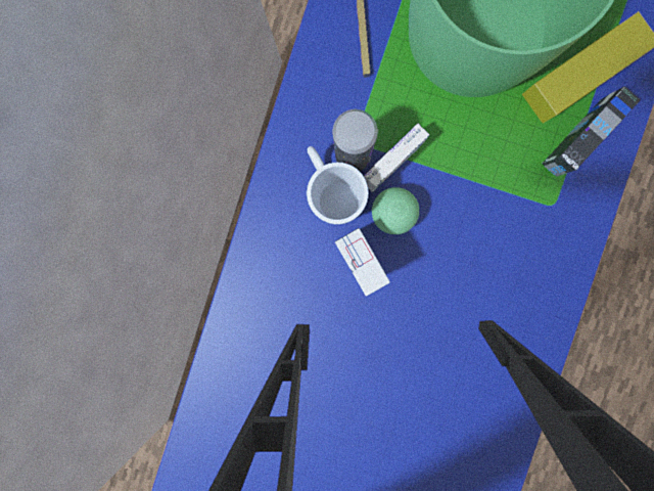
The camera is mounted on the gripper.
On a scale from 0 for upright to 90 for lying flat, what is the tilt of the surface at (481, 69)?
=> 1 degree.
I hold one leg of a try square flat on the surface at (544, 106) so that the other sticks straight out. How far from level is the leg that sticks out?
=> 1 degree.
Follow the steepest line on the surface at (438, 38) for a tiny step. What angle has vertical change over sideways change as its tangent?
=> 89 degrees.
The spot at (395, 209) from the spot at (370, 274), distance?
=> 0.103 meters.
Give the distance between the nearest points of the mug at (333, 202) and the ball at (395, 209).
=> 0.014 meters.
